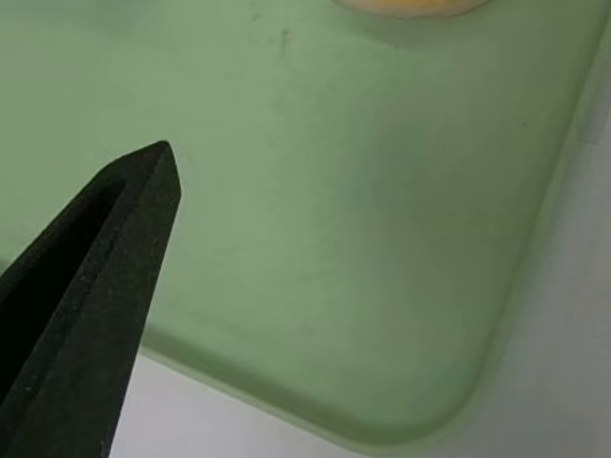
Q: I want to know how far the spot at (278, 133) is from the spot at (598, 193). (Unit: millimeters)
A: 108 millimeters
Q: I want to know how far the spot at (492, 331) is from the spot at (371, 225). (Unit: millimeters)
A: 51 millimeters
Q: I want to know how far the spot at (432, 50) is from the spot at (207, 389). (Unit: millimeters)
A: 132 millimeters
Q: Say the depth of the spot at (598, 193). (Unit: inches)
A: 9.8 inches
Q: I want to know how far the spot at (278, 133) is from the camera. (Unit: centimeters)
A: 29.4 centimeters
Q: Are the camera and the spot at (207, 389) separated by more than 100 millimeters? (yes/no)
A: yes
